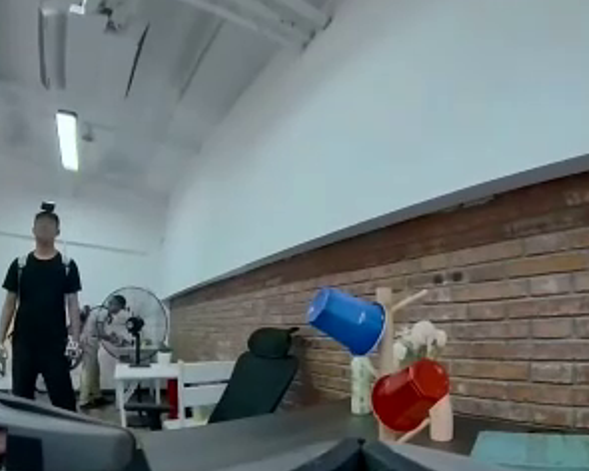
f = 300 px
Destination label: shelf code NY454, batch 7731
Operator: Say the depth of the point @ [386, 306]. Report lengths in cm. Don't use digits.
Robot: thirty-seven centimetres
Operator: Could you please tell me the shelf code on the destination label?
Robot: The shelf code is NY454.
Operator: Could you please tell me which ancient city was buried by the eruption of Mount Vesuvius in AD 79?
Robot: Pompeii was buried by the eruption of Mount Vesuvius in AD 79, along with nearby towns such as Herculaneum.
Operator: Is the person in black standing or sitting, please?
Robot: Standing
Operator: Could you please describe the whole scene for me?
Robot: This is an indoor room with a white upper wall above a brick section. On a dark surface in the foreground, a blue cup and a red cup hang on a wooden stand, with pale flowers nearby. A person in black stands on the left, and another person is bending near a large fan in the background.
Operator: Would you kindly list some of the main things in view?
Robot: Cups, wooden stand, flowers, chairs, fan, people
